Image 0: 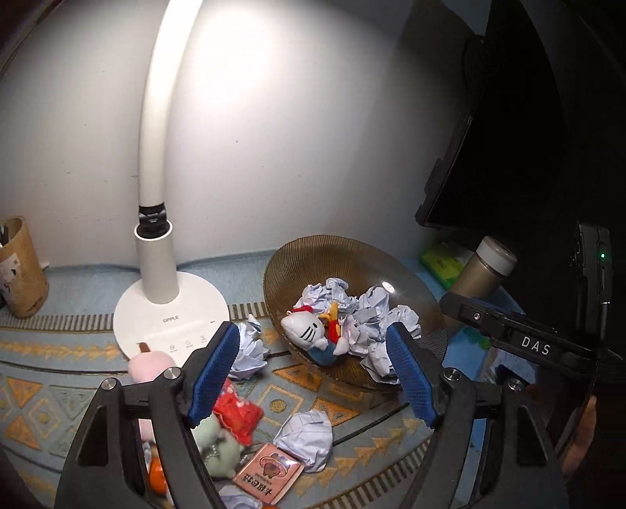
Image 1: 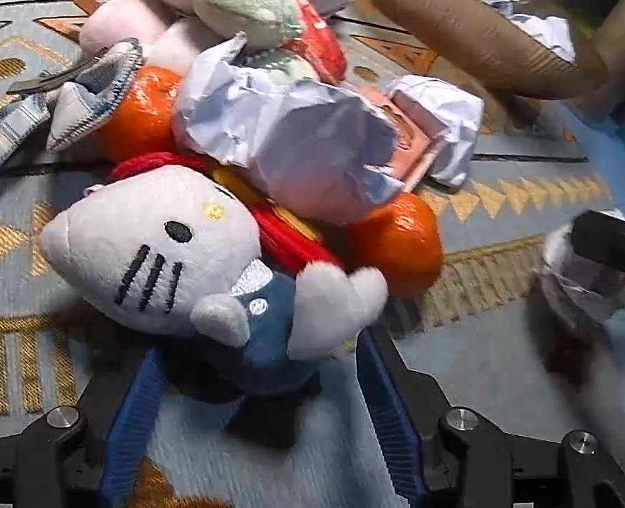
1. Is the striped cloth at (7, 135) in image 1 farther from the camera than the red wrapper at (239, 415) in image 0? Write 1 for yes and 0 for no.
0
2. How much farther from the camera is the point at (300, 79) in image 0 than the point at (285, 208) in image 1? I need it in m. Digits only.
0.104
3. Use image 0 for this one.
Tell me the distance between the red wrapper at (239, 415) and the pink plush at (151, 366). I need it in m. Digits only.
0.095
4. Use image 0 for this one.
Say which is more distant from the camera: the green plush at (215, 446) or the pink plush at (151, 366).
pink plush
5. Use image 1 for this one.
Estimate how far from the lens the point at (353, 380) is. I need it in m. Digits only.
0.145
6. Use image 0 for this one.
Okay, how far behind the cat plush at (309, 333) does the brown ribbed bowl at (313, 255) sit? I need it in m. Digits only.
0.134
